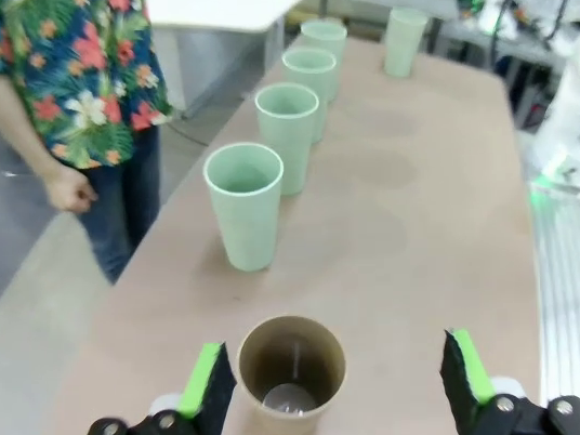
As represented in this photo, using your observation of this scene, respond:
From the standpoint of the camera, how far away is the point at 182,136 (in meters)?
2.25

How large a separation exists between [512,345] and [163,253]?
51.2 cm

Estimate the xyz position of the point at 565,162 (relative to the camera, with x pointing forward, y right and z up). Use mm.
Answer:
(861, 734, 154)

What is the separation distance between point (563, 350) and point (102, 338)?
0.79 metres

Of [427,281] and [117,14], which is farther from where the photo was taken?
[117,14]

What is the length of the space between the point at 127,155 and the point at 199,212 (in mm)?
270

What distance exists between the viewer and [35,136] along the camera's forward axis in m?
0.63

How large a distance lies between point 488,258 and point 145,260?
1.710 feet

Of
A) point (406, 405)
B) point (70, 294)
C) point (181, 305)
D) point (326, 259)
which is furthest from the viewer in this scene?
point (70, 294)

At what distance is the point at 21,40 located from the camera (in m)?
0.49

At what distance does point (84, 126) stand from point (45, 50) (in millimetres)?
174

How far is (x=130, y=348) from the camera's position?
44.9cm

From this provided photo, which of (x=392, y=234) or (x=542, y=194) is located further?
(x=542, y=194)

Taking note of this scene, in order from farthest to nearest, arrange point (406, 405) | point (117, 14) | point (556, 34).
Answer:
point (556, 34) → point (117, 14) → point (406, 405)

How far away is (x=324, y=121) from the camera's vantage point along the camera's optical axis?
2.308ft

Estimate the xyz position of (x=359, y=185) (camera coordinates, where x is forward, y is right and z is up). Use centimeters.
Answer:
(65.4, 11.8, 5.4)

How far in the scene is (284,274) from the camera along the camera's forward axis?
0.53 meters

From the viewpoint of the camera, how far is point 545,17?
6.604 feet

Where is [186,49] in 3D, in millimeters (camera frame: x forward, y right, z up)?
(2153, -626, 1009)

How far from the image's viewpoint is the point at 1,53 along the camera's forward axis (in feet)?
1.59

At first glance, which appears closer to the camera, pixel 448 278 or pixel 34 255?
pixel 448 278

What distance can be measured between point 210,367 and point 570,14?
3.38 meters

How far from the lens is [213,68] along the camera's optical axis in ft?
8.40
